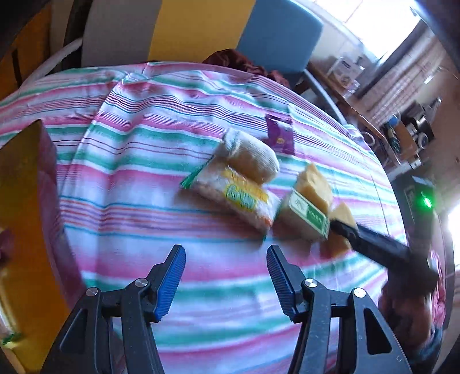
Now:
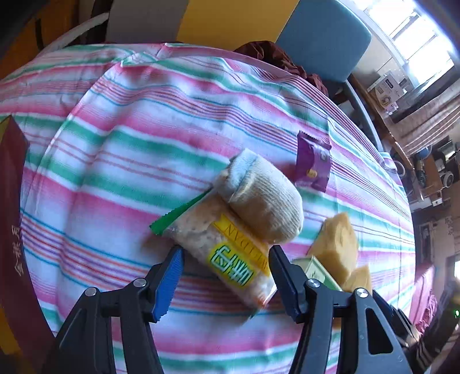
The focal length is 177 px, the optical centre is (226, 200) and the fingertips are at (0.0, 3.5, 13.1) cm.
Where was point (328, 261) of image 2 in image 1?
[307, 194]
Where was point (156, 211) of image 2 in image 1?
[181, 174]
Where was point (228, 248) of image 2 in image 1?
[235, 186]
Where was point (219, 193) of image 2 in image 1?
[220, 155]
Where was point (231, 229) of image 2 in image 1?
[233, 175]
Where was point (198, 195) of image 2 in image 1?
[206, 161]
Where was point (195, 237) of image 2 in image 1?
[212, 184]
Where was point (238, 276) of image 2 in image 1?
[246, 203]
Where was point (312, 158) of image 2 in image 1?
[278, 130]
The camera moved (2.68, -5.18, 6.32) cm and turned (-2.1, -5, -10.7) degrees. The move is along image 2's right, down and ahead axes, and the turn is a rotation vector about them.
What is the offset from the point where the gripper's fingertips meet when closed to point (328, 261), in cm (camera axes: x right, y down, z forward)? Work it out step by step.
Match in image 1: (307, 194)
Lens distortion: too large to triangulate
Estimated depth ≈ 14.4 cm
Right of the camera ≈ 9.9 cm
Down from the camera ≈ 5.9 cm
Offset = (right, down, depth) - fingertips = (9.9, 5.9, 14.4) - (0.0, 3.5, 13.1) = (9.9, 2.4, 1.3) cm
Between the fingers? no
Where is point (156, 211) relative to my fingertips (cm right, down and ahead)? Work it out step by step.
Match in image 1: (181, 174)
Lens distortion: small
Corrected for the turn = (181, 174) rotated by (2.1, 5, 10.7) degrees = (203, 161)
Disparity in y = 161 - 211 = -50 px
Pixels from centre = 161 - 200 = -39 px
Depth = (focal length * move down - pixels from centre * move ahead) / disparity = (177 * (-5.18) - (-39) * 6.32) / (-50) = (-916.86 - (-246.48)) / (-50) = -670.38 / (-50) = 13.4 cm
Right of the camera ≈ -5.6 cm
Down from the camera ≈ 0.9 cm
Offset = (right, down, depth) - fingertips = (-5.6, 0.9, 13.4) - (0.0, 3.5, 13.1) = (-5.6, -2.6, 0.3) cm
Between the fingers? no
